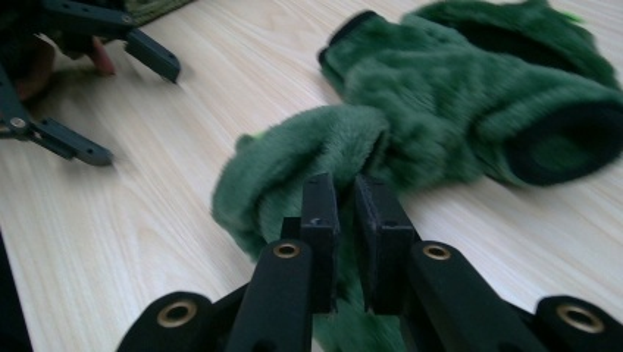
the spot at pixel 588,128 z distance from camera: 0.145 m.
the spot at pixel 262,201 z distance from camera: 0.119 m.
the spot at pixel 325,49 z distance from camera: 0.218 m.
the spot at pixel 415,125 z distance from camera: 0.149 m.
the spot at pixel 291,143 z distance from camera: 0.119 m.
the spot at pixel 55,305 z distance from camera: 0.169 m.
